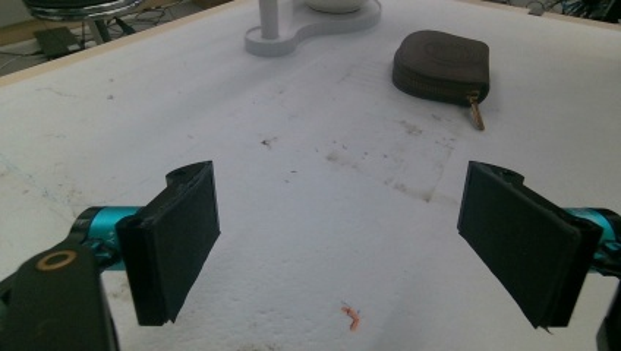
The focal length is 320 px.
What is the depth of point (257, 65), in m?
0.332
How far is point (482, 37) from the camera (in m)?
0.416
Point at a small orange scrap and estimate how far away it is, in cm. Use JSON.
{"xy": [352, 313], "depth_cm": 14.6}
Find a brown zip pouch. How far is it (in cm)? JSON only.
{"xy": [441, 69], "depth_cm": 27.8}
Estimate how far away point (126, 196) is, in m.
0.194
